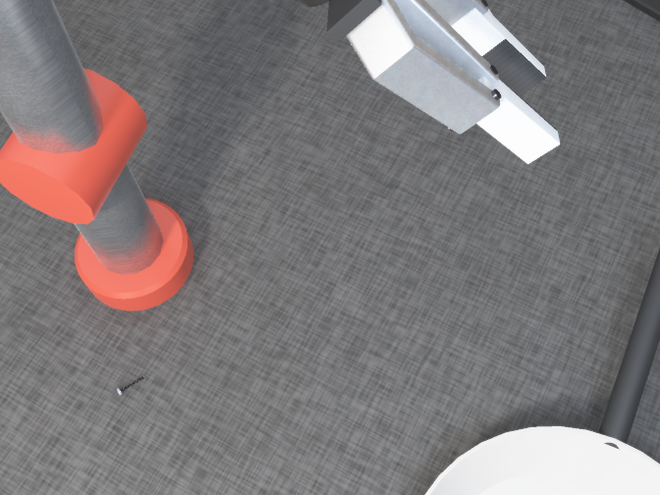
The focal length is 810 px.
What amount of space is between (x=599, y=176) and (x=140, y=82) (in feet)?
1.563

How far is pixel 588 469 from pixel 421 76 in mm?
447

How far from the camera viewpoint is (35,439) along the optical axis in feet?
2.249

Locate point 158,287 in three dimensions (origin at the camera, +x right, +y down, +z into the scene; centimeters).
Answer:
(-15.0, 3.5, 71.0)

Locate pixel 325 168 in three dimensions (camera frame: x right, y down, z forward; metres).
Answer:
(-0.004, -0.078, 0.795)

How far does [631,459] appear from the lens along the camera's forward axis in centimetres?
61.5

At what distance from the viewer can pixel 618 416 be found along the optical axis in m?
0.620

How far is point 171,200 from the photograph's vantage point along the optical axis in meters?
0.787

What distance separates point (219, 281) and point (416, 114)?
0.262 meters

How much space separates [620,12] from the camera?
2.842 ft

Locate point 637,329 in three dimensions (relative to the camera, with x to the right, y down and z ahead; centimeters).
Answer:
(24.4, 6.5, 64.2)

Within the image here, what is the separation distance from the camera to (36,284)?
75.3 cm

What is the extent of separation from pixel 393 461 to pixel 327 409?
2.74 inches

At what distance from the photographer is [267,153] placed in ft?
2.646

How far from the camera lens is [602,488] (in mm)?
639

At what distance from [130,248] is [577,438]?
15.37 inches

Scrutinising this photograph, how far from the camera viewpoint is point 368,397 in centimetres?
68.7
